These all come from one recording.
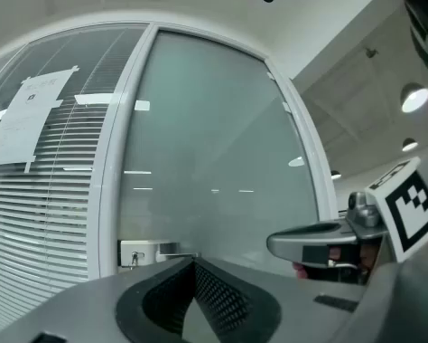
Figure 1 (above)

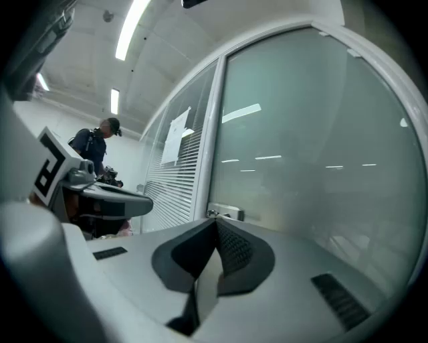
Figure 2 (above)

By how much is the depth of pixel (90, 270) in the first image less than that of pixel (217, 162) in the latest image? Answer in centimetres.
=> 29.3 centimeters.
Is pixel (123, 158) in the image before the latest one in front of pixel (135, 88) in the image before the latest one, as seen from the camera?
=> Yep.
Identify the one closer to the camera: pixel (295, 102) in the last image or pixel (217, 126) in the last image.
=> Pixel (295, 102) in the last image.
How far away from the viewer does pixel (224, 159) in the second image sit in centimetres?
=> About 45.0 centimeters.
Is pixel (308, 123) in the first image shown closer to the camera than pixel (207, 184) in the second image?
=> Nope.
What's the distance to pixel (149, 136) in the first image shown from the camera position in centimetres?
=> About 42.4 centimeters.
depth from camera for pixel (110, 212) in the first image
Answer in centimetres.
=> About 26.1 centimeters.
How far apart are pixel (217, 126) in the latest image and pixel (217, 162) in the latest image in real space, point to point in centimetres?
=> About 21.5 centimeters.
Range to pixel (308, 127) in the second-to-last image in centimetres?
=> About 80.4 centimeters.
